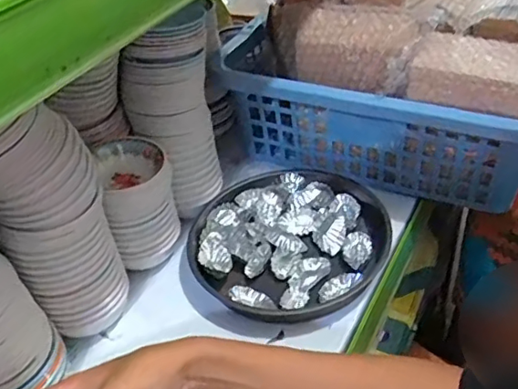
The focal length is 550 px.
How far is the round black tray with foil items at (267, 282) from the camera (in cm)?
61.5
